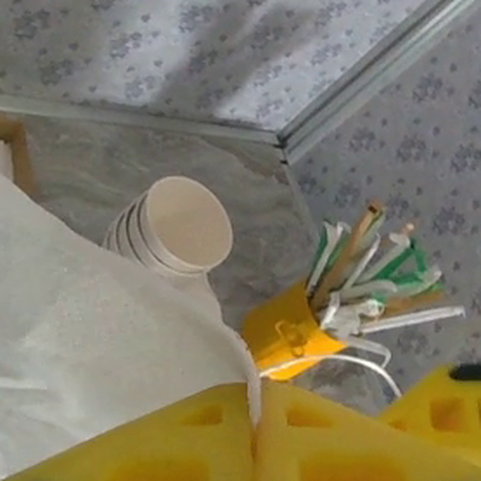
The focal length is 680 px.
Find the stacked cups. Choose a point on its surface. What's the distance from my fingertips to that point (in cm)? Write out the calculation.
Where the fingertips would meet: pixel (251, 424), depth: about 9.3 cm
Stacked cups: pixel (173, 227), depth: about 57.8 cm
Forward = object depth - fingertip depth = 57.8 - 9.3 = 48.5 cm
Right of the fingertips: about -5.9 cm
Down from the fingertips: about 1.5 cm
Total distance = sqrt(forward^2 + right^2 + down^2) = sqrt(48.5^2 + (-5.9)^2 + 1.5^2) = 48.9 cm
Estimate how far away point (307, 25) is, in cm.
87.9
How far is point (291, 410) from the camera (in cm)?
8.1
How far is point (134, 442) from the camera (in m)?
0.072
